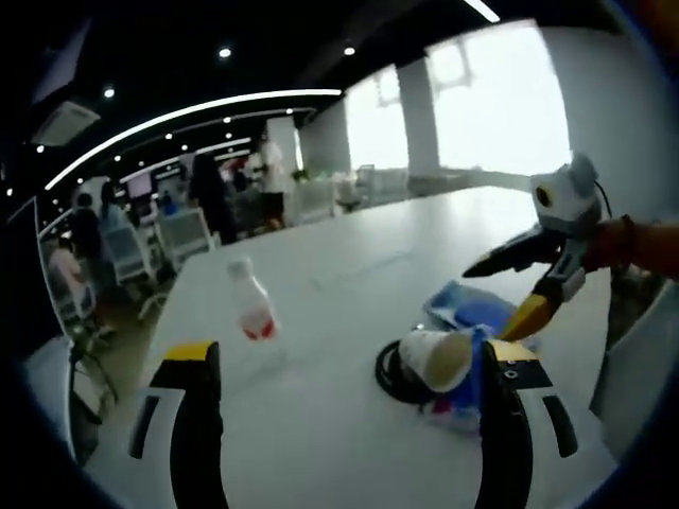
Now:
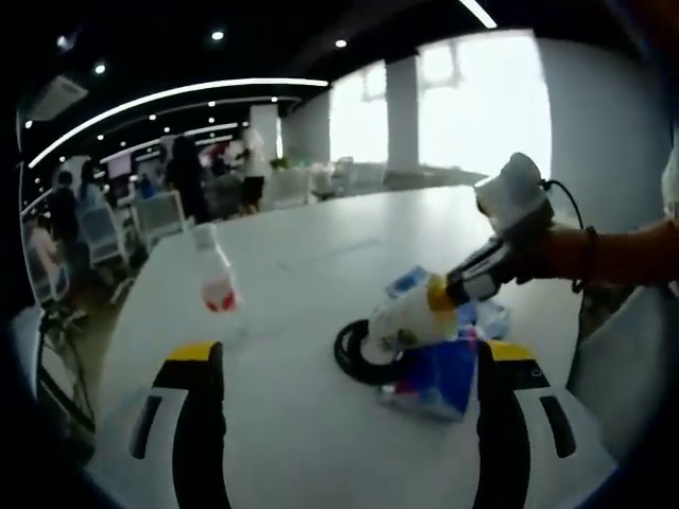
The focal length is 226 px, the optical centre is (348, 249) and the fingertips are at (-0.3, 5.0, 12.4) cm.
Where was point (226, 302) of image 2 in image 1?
[266, 331]
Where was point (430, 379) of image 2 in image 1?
[467, 395]
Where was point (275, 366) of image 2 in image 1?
[317, 390]
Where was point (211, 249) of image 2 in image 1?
[245, 278]
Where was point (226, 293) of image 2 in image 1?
[265, 322]
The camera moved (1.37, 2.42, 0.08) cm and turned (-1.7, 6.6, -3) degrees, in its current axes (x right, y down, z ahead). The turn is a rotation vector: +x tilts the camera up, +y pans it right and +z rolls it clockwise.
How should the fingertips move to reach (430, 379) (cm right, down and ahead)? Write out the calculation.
Same point in image 1: (467, 395)
Lens distortion: too large to triangulate
Estimated depth ≈ 20.1 cm
Right of the camera ≈ 8.8 cm
Down from the camera ≈ 13.9 cm
From the fingertips = (right, down, depth) - fingertips = (8.8, 13.9, 20.1) - (-0.3, 5.0, 12.4) = (9.1, 8.9, 7.7) cm
Would closing now pinch that exact spot? no
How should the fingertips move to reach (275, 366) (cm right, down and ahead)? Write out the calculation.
Same point in image 1: (317, 390)
Lens distortion: too large to triangulate
Estimated depth ≈ 25.2 cm
Right of the camera ≈ -9.4 cm
Down from the camera ≈ 15.1 cm
From the fingertips = (right, down, depth) - fingertips = (-9.4, 15.1, 25.2) - (-0.3, 5.0, 12.4) = (-9.1, 10.1, 12.8) cm
Would closing now pinch that exact spot? no
